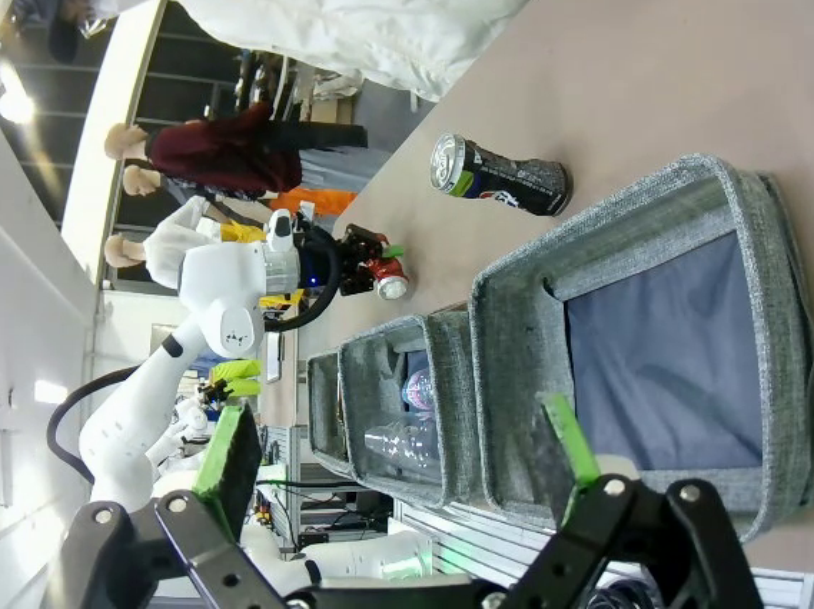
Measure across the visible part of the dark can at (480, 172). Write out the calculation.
True size ≈ 14.2 cm
Opposite edges: (430, 159), (571, 196)
Apparent size = √((571 − 430)² + (196 − 159)²) = 146 px
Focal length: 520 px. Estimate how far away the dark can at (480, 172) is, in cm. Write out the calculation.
Depth = focal length × true size ÷ apparent size = 520 × 14.2 ÷ 146 = 50.6 cm
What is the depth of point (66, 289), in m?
4.206
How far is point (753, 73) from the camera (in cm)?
28.3
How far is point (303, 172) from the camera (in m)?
2.467
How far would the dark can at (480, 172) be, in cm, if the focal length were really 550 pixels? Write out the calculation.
Depth = focal length × true size ÷ apparent size = 550 × 14.2 ÷ 146 = 53.5 cm
